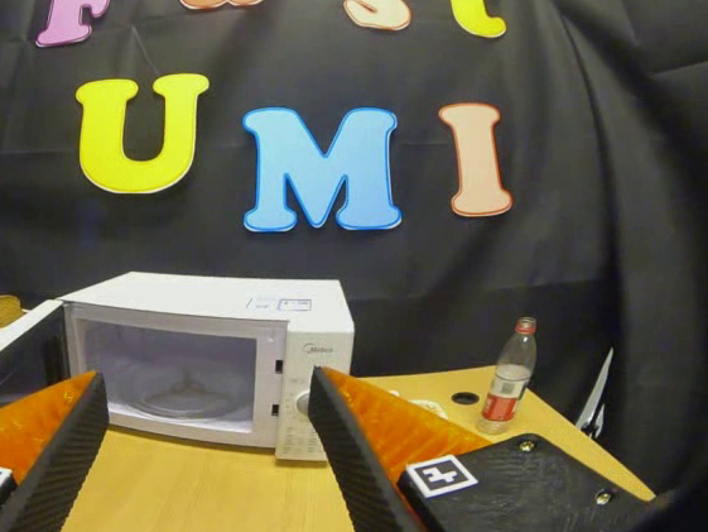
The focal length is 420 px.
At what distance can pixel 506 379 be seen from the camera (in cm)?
57.8

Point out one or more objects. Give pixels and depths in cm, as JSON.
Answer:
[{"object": "white microwave", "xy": [269, 339], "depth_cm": 46.3}, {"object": "bottle", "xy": [506, 377], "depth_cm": 57.9}]

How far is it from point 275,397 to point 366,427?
1.289 ft

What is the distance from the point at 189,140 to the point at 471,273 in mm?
723

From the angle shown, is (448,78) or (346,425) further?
(448,78)

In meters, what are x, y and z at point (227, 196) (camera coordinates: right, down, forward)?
(-0.268, -0.168, 0.823)

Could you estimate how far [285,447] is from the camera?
48.8 cm

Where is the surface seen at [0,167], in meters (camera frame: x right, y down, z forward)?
(-0.835, -0.253, 0.669)

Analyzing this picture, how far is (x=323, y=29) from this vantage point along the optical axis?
2.664 feet

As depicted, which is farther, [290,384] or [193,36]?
[193,36]

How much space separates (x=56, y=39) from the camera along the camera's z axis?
2.217 ft

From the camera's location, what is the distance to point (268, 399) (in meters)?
0.48

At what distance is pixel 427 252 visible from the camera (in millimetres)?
905

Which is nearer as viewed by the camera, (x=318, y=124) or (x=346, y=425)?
(x=346, y=425)

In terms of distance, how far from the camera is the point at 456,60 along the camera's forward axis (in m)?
0.87

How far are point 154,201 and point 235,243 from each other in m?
0.21

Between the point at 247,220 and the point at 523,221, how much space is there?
646 mm

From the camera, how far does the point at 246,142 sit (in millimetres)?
814
